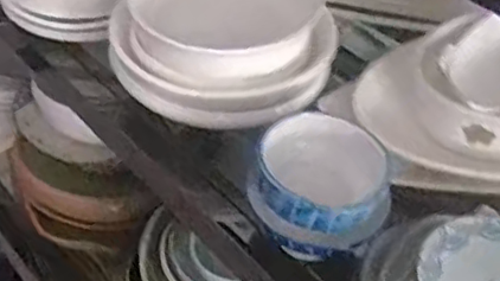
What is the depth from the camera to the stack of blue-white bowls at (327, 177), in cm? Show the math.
Opposite edges: (318, 111), (318, 260)
True span parallel to the image plane ≈ 13.5 cm
Apparent span = 260 - 111 = 149 px
Focal length ≈ 720 px
Distance = focal length × true span / apparent span = 720 × 13.5 / 149 = 65.2 cm
